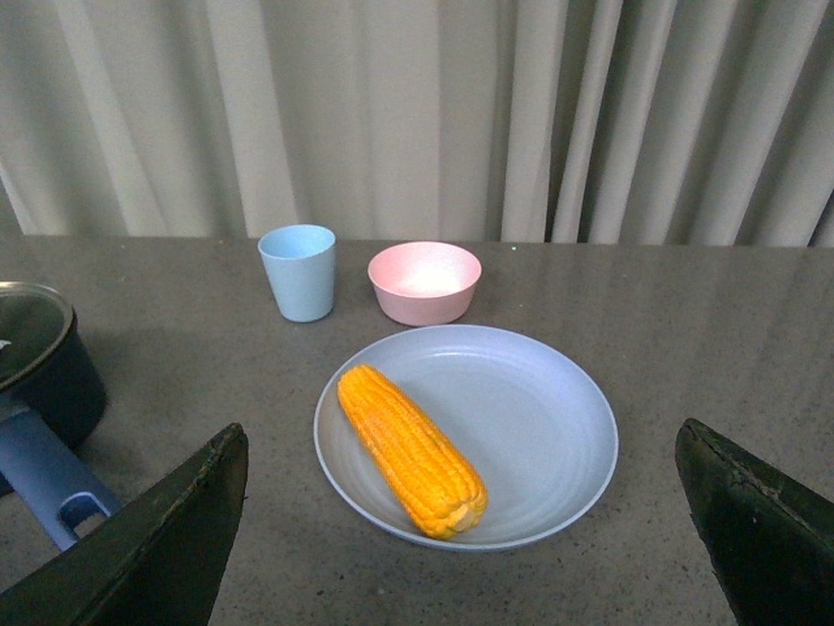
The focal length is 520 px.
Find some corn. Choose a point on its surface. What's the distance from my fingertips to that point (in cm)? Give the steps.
Where the fingertips would meet: pixel (458, 435), depth ≈ 10.0 cm
Corn: pixel (441, 492), depth ≈ 31.5 cm
Forward = object depth − fingertip depth = 31.5 − 10.0 = 21.5 cm
Right of the fingertips ≈ 0.7 cm
Down from the fingertips ≈ 8.3 cm
Distance = √(forward² + right² + down²) = √(21.5² + 0.7² + 8.3²) = 23.1 cm
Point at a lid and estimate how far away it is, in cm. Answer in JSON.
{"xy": [35, 318], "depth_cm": 43.3}
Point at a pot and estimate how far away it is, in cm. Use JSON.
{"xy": [54, 398], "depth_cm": 37.4}
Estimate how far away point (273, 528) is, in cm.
34.4
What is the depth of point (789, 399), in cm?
44.9
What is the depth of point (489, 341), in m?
0.478
